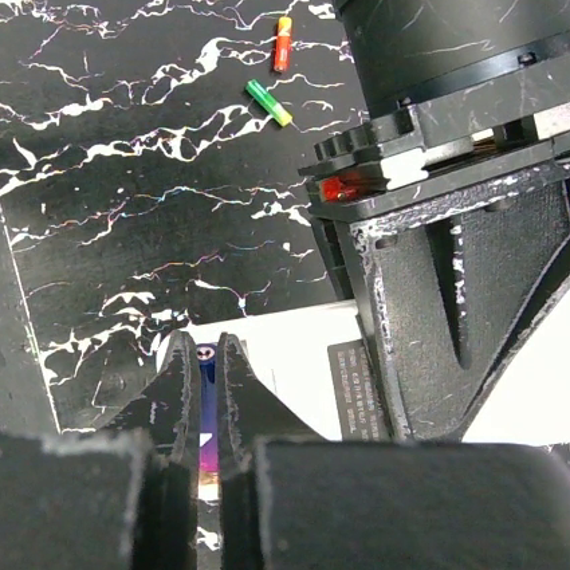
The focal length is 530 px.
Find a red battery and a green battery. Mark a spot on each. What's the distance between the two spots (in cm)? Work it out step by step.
Red battery: at (285, 24), depth ≈ 42.0 cm
Green battery: at (258, 91), depth ≈ 40.5 cm
Gap in the image plane ≈ 6.4 cm
Depth gap = 42.0 − 40.5 = 1.5 cm
Total distance = √(gap in the image plane² + depth gap²) = √(6.4² + 1.5²) = 6.6 cm
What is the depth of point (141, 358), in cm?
36.7
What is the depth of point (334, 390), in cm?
15.4
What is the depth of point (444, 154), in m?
0.12
